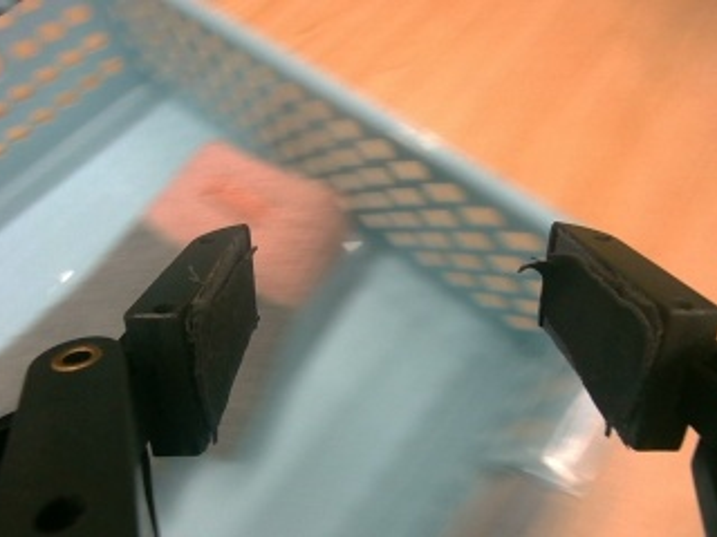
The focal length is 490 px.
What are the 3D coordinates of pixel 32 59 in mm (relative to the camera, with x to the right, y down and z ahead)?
(-160, -103, 240)

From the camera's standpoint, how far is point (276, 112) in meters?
0.205

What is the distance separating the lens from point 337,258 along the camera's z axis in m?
0.236

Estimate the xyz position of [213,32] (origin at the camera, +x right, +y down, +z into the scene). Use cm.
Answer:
(-5.7, -9.3, 19.2)

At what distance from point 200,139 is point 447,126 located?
0.137 m

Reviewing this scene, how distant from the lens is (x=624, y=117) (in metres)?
0.262

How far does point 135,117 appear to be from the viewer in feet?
0.925

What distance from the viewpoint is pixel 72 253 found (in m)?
0.247

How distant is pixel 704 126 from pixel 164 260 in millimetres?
291

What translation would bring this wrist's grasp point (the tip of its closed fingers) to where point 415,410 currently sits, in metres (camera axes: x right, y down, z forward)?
(0.017, 0.064, 0.095)

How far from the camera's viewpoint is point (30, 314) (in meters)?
0.234

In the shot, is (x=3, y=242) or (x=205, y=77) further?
(x=3, y=242)

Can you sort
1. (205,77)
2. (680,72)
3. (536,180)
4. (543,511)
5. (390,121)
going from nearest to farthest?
(390,121) < (543,511) < (205,77) < (536,180) < (680,72)

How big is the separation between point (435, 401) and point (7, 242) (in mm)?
229

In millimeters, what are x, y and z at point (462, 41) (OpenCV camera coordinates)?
(64, -139, 295)

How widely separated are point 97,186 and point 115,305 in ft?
0.242

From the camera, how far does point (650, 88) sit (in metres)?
0.269

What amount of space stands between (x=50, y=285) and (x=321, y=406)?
0.148m

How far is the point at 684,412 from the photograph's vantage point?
7.4 cm

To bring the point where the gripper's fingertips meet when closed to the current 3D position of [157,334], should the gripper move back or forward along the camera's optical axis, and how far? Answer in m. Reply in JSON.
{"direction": "back", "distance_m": 0.035}

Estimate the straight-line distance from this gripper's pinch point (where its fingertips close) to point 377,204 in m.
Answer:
0.098

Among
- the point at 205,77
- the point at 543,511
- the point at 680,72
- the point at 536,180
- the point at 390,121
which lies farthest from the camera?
the point at 680,72

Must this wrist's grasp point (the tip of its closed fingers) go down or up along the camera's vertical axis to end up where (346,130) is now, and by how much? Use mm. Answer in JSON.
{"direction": "up", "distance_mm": 45}

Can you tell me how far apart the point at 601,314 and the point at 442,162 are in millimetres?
81

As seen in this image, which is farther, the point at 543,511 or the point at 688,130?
the point at 688,130

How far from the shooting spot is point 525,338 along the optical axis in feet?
0.650
